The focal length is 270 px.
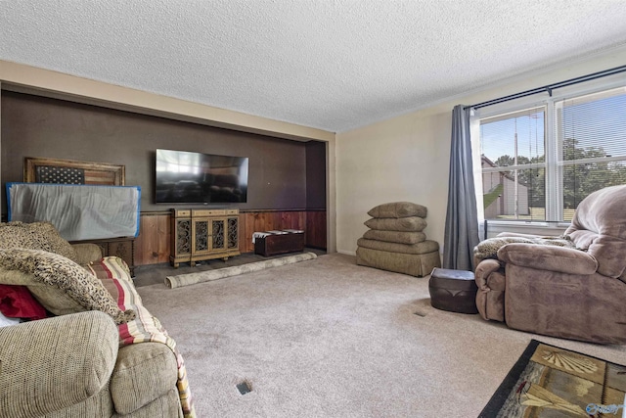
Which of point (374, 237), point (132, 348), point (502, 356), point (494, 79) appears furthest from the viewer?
point (374, 237)

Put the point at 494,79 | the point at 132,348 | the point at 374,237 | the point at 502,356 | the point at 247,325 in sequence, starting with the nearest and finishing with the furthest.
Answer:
1. the point at 132,348
2. the point at 502,356
3. the point at 247,325
4. the point at 494,79
5. the point at 374,237

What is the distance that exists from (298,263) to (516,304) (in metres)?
2.89

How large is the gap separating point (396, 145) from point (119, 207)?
403 cm

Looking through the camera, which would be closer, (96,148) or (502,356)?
(502,356)

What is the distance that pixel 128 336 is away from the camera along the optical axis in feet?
3.45

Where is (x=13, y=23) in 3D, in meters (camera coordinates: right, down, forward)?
(-2.30, -1.43, 2.10)

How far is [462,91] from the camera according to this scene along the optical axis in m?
3.52

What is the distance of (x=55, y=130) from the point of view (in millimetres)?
3457

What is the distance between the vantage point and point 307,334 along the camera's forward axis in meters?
2.03

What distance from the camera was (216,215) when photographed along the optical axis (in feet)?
14.5

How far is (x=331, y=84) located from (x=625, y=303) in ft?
10.3

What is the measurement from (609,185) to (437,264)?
1912 mm

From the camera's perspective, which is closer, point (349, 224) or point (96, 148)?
point (96, 148)

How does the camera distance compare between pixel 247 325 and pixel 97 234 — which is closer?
pixel 247 325

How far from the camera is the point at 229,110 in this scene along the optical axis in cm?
408

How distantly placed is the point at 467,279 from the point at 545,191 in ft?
5.11

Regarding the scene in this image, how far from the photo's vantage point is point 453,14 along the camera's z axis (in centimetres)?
206

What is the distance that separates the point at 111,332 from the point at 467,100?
419 cm

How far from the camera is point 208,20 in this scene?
6.85 ft

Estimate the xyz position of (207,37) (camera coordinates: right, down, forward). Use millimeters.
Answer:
(-886, -1442, 2303)

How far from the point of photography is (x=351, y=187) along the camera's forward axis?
516 centimetres

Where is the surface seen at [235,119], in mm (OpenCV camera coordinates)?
(-1182, -1353, 4156)
